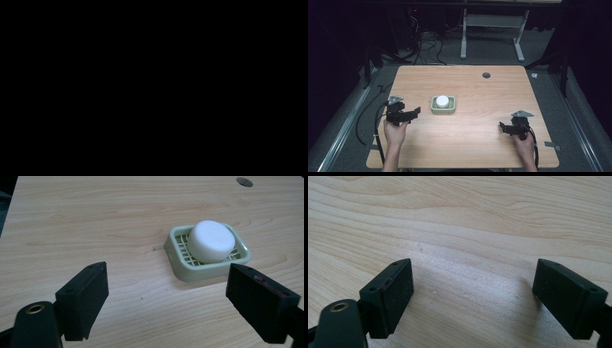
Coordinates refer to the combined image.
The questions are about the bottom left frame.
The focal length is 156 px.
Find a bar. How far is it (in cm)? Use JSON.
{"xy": [211, 241], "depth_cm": 21.7}
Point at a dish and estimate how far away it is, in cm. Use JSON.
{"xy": [200, 270], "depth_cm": 21.7}
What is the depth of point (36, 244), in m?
0.23
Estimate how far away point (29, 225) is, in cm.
25.1
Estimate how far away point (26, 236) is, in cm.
23.9
